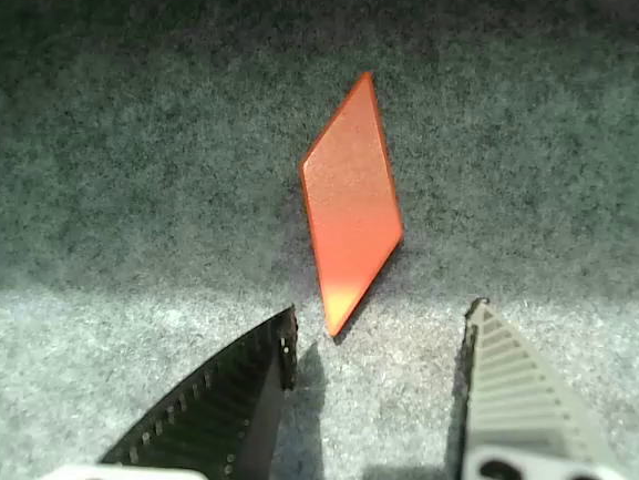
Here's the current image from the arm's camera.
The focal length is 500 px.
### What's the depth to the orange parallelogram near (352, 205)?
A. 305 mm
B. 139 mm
B

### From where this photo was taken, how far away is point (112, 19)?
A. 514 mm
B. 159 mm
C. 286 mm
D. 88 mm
B

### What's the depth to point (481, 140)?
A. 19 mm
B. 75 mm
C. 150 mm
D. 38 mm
C

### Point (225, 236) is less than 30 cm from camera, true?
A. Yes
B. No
A

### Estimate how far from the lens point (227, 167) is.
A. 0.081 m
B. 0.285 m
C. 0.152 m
C

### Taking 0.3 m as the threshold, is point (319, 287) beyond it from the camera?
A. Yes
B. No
B

